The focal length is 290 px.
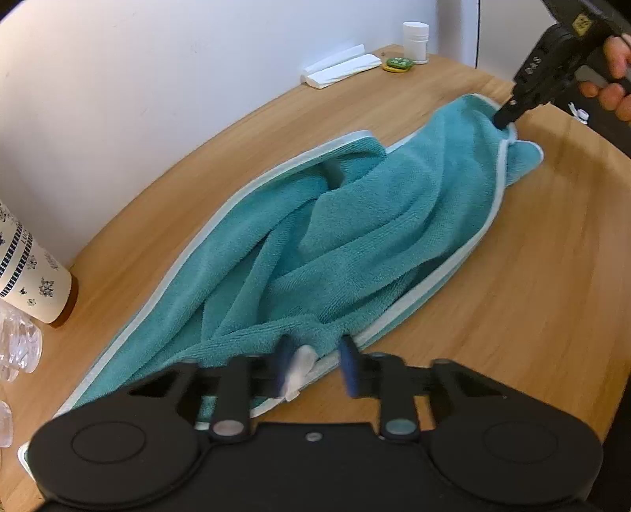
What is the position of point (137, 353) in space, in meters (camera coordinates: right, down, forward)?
(-0.137, 0.069, 0.188)

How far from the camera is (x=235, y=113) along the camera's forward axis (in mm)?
338

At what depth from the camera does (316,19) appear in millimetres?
313

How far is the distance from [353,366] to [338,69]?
42.4 centimetres

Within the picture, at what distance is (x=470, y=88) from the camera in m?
0.320

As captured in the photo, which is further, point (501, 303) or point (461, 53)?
point (461, 53)

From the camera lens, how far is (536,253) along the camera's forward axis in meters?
0.183

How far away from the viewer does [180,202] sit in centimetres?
27.9

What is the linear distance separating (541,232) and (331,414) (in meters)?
0.217

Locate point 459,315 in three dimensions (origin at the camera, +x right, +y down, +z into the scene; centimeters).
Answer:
(9.3, 3.4, 17.3)

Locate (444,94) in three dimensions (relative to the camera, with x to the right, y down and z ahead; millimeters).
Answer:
(171, -226, 315)

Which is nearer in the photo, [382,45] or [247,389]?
[247,389]

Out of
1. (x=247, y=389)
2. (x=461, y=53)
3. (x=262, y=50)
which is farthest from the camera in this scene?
(x=461, y=53)

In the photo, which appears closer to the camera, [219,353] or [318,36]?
[219,353]

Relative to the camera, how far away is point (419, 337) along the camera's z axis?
6.75 inches

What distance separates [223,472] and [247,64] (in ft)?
1.305

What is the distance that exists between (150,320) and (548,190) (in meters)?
0.372

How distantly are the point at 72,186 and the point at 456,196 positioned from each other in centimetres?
38.1

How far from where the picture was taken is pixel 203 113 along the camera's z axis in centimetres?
30.8

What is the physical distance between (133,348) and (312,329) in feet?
0.475

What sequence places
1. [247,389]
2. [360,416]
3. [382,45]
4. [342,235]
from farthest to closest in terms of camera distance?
1. [382,45]
2. [342,235]
3. [360,416]
4. [247,389]

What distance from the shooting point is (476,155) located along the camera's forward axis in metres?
0.231

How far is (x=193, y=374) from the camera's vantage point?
0.084 meters
